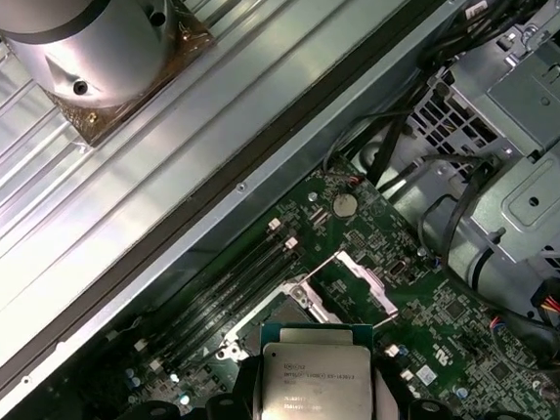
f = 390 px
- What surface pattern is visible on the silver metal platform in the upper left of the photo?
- Parallel straight grooves
- From where this photo was taken, how far away is the chip near 314,390, in cm?
- 14.3 centimeters.
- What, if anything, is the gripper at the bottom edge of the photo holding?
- A computer processor
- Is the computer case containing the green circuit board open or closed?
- Open
